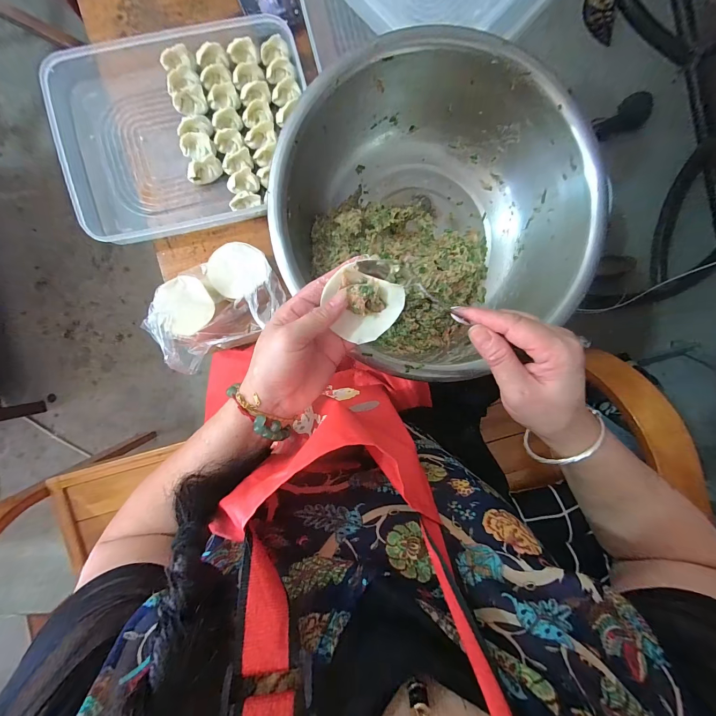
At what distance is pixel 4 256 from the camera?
36.43 inches

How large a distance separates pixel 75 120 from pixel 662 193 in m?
1.675

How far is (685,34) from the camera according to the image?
3.656 ft

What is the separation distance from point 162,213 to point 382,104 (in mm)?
350

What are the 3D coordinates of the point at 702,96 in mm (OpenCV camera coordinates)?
(1213, -921, 1112)

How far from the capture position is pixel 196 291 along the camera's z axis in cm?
40.3

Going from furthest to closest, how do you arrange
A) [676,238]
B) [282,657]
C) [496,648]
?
[676,238] → [496,648] → [282,657]

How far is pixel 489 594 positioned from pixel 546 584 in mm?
45

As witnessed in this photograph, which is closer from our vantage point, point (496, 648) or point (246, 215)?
point (496, 648)

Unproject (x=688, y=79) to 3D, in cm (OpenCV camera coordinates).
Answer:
(118.8, -100.1, 113.5)

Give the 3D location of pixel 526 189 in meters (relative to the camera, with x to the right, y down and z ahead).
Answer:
(0.238, -0.239, 0.448)

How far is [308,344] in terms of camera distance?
261mm

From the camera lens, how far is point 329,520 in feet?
0.730

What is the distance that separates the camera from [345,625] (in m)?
0.169

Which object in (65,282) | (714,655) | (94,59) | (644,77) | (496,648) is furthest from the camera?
(644,77)

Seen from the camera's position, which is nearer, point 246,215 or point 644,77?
point 246,215

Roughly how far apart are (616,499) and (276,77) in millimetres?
653

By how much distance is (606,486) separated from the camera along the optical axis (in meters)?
0.273

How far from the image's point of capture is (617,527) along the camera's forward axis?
29.4 centimetres

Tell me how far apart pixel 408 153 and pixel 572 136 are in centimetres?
20.9

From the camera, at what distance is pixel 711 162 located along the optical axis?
113.6 centimetres

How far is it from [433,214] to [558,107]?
0.182m

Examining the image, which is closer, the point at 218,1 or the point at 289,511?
the point at 289,511
